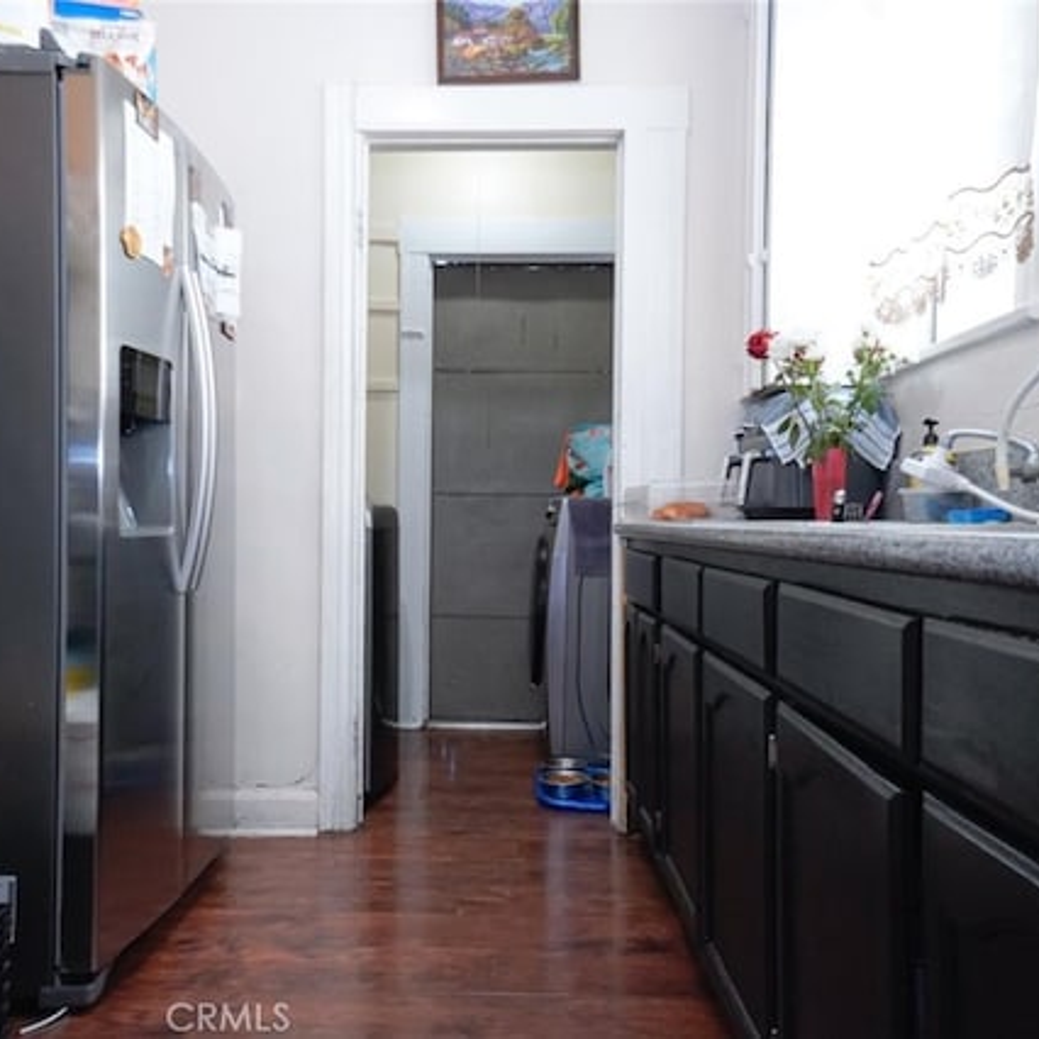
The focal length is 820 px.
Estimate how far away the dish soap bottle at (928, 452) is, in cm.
147.9
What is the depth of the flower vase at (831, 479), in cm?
183.0
